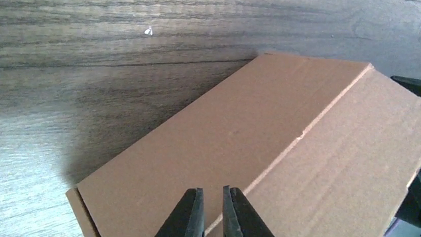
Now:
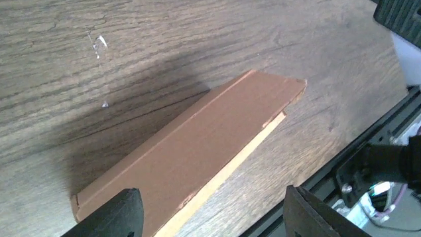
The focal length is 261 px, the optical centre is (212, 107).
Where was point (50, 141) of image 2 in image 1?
[61, 57]
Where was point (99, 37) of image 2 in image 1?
out of view
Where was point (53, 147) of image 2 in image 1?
[63, 66]
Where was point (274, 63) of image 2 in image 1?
[343, 53]
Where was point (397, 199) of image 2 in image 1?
[387, 233]
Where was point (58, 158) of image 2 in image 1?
[66, 85]
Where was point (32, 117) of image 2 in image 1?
[45, 12]
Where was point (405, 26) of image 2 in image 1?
moved
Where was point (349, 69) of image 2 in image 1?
hidden
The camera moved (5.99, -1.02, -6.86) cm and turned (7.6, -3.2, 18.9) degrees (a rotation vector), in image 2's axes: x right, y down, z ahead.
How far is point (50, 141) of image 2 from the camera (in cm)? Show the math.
Match in image 1: (61, 57)
Lens distortion: small
Corrected for the turn = (61, 57) rotated by (-7.6, 3.2, -18.9) degrees = (78, 140)
Disparity in x = 78 − 50 = 28 px
Pixels from centre = 78 − 212 = -134 px
Depth = (focal length × move right − pixels from centre × move ahead) / disparity = (261 × 5.99 − (-134) × (-6.86)) / 28 = (1563.39 − 919.24) / 28 = 644.15 / 28 = 23.0 cm
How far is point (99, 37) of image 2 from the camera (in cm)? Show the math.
Match in image 1: out of view, so can't triangulate
Depth ≈ 25.5 cm
